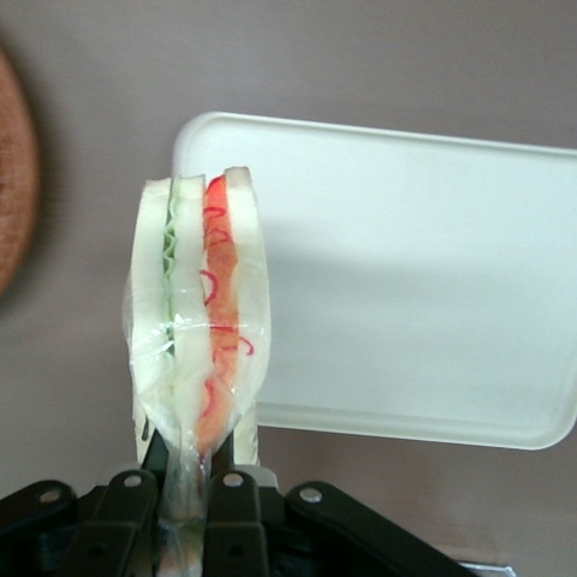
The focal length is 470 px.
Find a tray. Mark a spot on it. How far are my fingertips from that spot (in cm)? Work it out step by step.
Where the fingertips would meet: pixel (197, 444), depth ≈ 16.3 cm
Tray: pixel (440, 265), depth ≈ 39.2 cm
Ahead = object depth - fingertip depth = 39.2 - 16.3 = 22.9 cm
Right of the fingertips ≈ 18.8 cm
Down from the fingertips ≈ -7.8 cm
Total distance = √(ahead² + right² + down²) = √(22.9² + 18.8² + (-7.8)²) = 30.6 cm
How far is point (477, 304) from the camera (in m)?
0.402
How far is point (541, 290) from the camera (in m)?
0.396
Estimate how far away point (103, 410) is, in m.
0.441
